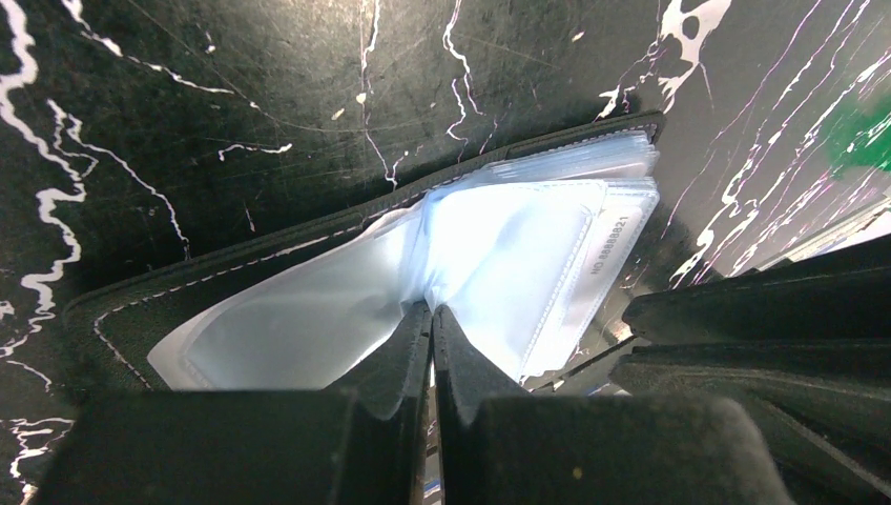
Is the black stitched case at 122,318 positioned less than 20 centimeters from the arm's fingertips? yep
